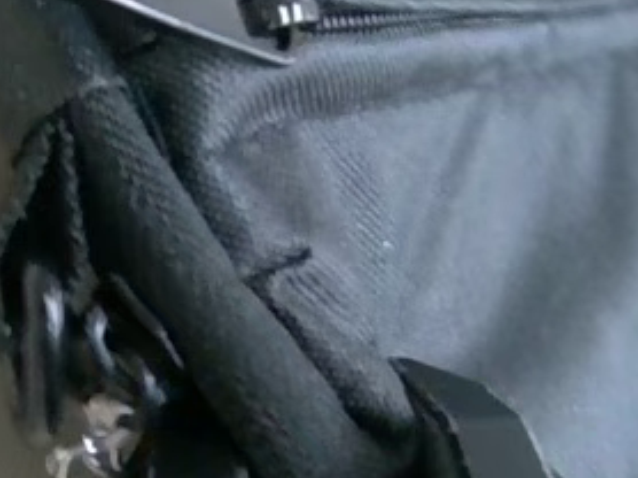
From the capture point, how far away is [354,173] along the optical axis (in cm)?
11.1

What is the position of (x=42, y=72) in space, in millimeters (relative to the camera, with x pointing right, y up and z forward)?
(-24, 15, 79)

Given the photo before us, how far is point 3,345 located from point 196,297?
0.020 m

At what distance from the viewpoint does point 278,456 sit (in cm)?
7.2

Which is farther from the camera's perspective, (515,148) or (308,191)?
(515,148)

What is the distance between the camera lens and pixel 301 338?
80 mm

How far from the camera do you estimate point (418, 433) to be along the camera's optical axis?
0.079 meters

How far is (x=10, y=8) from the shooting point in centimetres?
8.0

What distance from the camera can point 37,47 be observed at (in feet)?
0.260

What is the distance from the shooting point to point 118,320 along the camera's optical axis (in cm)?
7.8

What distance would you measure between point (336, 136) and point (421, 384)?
1.45 inches

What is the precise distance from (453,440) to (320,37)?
0.053 m

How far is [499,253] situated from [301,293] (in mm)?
67

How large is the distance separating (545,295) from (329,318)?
0.078 m

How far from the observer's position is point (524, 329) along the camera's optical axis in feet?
0.468

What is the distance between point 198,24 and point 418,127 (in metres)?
0.050

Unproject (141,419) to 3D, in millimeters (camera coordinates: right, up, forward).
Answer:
(-15, -16, 77)

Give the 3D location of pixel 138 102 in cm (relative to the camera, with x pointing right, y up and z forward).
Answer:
(-1.6, 1.2, 8.3)

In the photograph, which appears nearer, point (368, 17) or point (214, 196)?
point (214, 196)

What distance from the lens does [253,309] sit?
0.077m

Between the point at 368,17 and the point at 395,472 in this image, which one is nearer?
the point at 395,472
